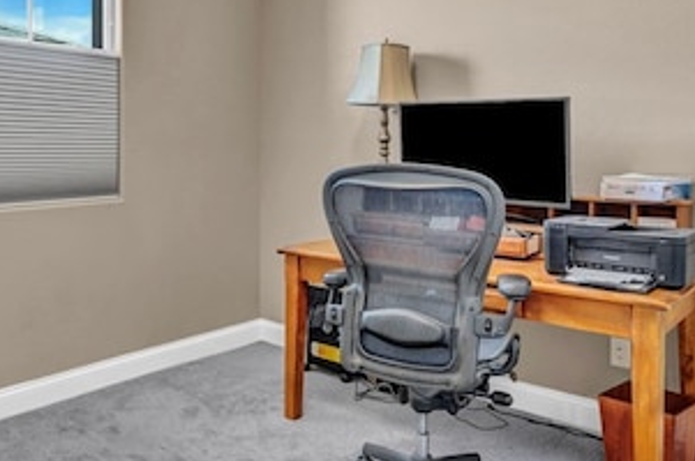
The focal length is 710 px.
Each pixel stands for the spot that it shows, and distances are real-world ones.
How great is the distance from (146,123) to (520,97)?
5.91ft

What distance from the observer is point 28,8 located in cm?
296

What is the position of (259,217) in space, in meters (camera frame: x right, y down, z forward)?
(-0.53, -0.09, 4.24)

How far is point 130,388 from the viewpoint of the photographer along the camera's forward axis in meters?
3.38

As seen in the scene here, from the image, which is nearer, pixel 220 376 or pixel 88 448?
pixel 88 448

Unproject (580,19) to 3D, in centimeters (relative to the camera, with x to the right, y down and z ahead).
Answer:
(96, -89, 303)

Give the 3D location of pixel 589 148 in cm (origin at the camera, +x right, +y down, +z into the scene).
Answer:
(99, -35, 306)

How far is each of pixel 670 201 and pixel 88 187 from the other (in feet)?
8.06

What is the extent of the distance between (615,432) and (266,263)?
217cm

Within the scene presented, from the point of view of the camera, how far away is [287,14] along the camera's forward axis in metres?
3.97

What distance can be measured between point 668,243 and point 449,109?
1.03 m

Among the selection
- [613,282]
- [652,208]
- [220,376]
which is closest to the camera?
[613,282]

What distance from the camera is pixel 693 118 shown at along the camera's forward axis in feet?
9.22

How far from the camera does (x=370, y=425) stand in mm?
3085

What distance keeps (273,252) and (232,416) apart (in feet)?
4.15

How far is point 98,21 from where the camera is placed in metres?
3.30

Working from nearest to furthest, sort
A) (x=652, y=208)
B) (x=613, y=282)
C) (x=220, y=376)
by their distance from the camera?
(x=613, y=282) < (x=652, y=208) < (x=220, y=376)

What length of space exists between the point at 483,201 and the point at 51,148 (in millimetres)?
2051

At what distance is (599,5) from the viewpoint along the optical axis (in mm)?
2975

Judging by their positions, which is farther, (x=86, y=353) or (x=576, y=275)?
(x=86, y=353)

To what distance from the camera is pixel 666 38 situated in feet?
9.30

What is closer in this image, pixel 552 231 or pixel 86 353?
pixel 552 231

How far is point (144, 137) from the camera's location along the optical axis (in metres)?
3.51
